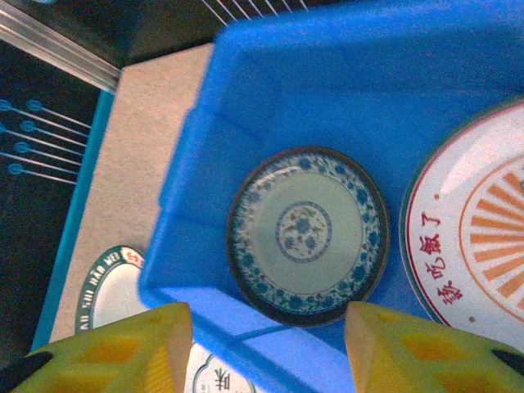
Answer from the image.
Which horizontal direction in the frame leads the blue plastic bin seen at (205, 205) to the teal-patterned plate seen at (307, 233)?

Right.

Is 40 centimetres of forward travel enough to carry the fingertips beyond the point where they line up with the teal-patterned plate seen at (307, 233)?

Yep.

